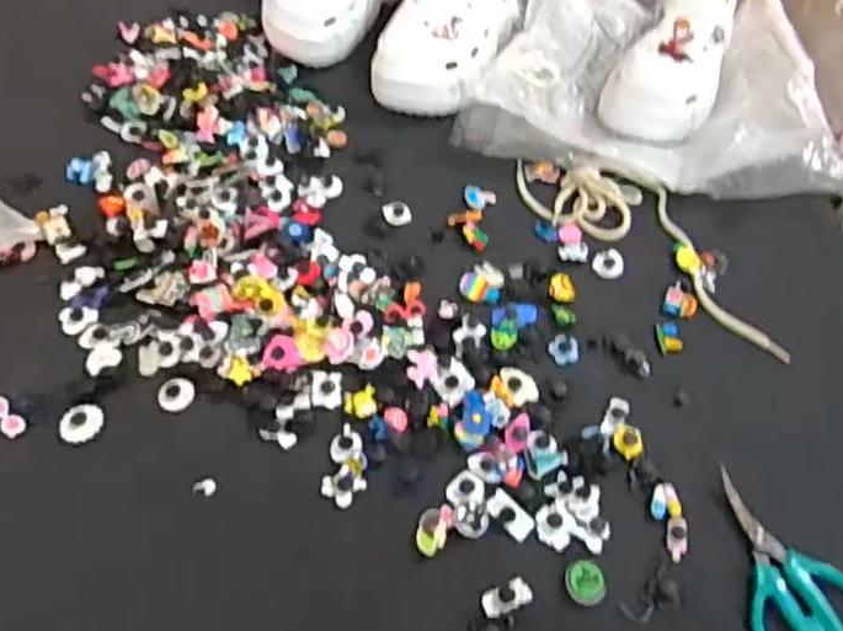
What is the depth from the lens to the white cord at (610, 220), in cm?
70.2
